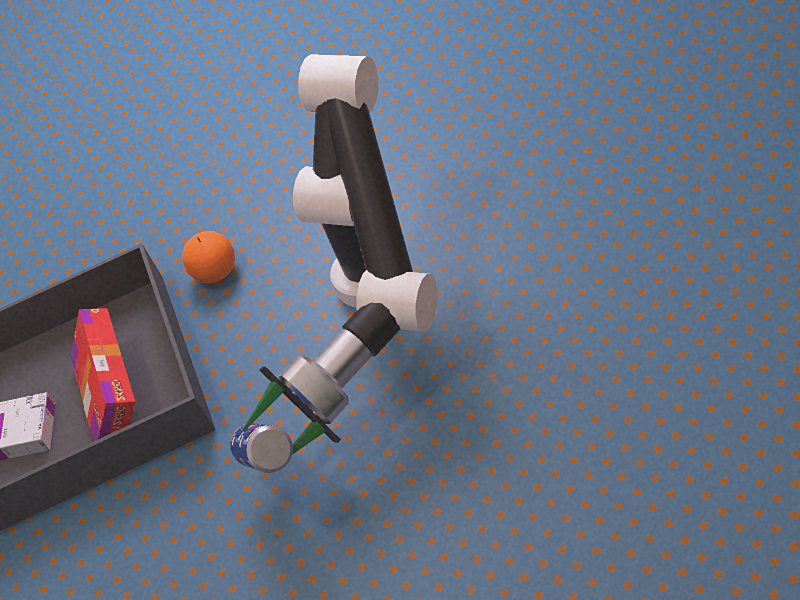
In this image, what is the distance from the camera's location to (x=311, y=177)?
1681mm

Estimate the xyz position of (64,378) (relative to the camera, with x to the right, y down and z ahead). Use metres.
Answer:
(-0.463, 0.108, 1.861)

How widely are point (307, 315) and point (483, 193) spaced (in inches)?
11.83

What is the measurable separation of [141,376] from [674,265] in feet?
2.374

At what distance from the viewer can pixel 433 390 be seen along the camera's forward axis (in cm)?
169.6

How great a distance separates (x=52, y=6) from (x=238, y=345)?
93.9 centimetres

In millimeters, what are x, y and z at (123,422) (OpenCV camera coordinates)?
(-353, 156, 1722)

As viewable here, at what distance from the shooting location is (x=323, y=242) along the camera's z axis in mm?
1901

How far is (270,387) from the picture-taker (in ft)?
5.198

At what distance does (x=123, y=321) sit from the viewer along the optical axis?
1900mm

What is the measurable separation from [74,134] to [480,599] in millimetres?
1102

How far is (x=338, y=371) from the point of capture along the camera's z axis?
5.225 ft

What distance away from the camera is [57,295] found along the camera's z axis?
6.190 feet

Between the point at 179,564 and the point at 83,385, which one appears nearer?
the point at 179,564

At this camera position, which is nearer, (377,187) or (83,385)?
(377,187)

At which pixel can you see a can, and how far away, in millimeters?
(262, 447), 1519 millimeters

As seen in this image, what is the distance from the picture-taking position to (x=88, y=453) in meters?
1.688
